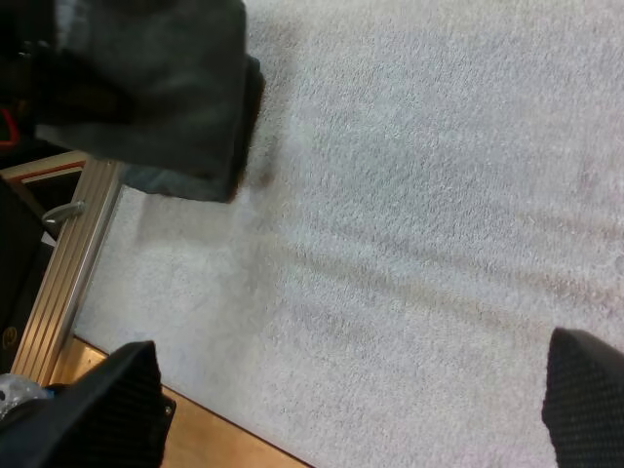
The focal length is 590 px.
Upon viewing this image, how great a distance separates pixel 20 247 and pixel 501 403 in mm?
1133

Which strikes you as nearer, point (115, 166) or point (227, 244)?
point (227, 244)

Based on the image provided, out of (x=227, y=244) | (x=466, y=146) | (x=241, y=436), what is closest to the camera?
(x=466, y=146)

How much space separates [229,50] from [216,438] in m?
0.314

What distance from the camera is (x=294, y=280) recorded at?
494mm

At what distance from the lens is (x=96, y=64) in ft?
1.336

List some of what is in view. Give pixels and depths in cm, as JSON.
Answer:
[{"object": "folded towel", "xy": [161, 82], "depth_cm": 43.2}, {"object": "metal rail", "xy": [63, 278], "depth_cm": 69.6}]

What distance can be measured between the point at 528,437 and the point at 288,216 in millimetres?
264

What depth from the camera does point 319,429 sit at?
1.443ft

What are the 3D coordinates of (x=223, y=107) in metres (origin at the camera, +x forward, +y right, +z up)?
(0.464, -0.074, 0.106)

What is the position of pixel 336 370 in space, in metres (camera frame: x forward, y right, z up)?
(0.444, 0.013, -0.096)

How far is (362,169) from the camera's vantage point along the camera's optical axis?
1.581ft

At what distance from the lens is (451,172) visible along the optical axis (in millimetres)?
430

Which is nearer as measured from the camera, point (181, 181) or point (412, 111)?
point (412, 111)

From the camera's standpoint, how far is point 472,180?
418mm

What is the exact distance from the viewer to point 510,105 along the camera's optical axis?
0.416 m

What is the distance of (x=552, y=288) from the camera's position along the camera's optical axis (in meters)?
0.364

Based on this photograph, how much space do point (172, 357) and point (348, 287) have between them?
206 mm
